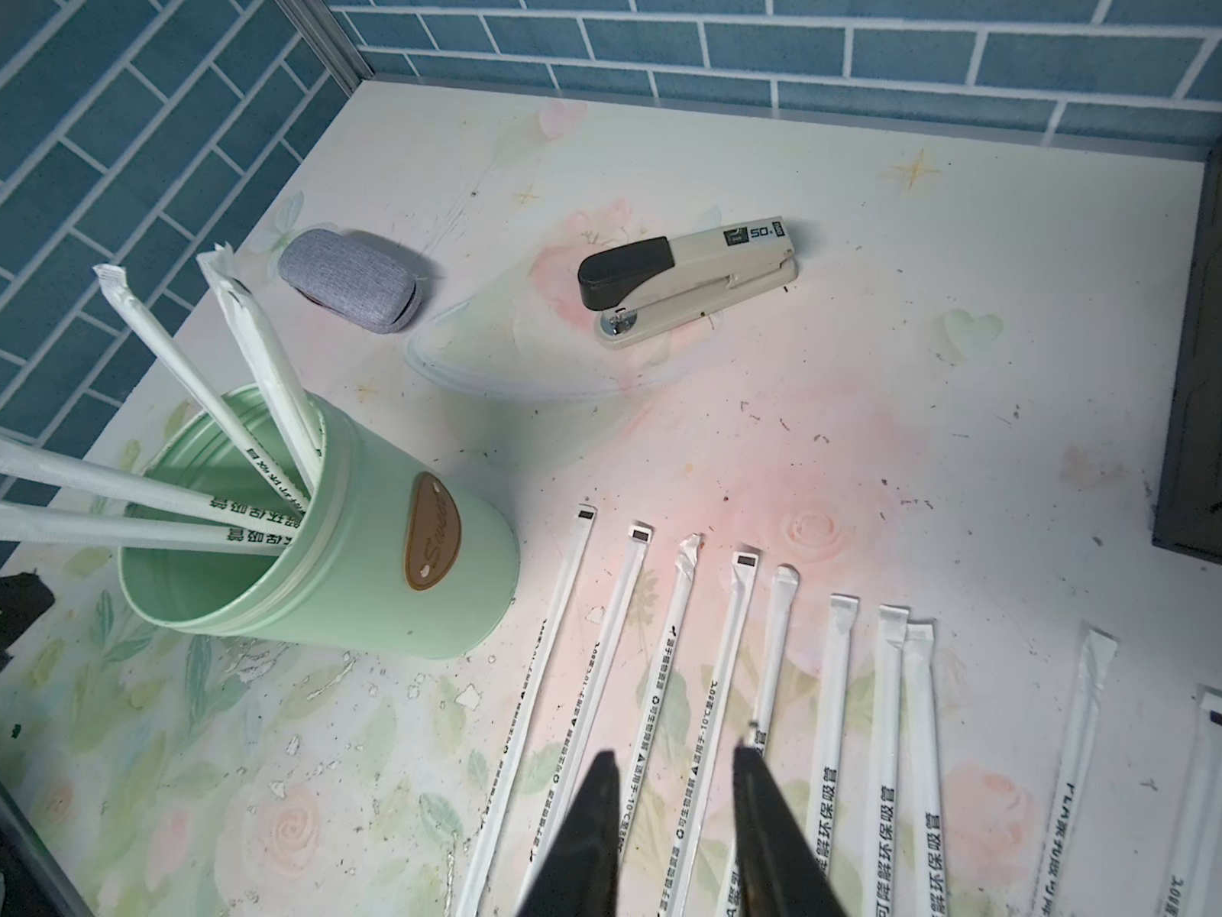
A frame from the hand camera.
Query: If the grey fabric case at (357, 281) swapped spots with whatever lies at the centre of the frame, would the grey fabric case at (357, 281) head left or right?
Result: right
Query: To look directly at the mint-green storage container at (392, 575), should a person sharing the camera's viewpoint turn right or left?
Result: left
